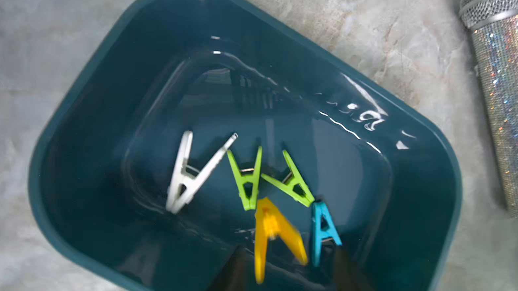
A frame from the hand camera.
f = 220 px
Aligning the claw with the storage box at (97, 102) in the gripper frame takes 0.116 m to the left and 0.039 m up.
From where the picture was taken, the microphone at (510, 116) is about 0.213 m away.
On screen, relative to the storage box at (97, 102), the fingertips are lower.
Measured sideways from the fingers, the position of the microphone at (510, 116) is 0.214 m to the right.
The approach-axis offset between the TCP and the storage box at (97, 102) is 0.062 m.
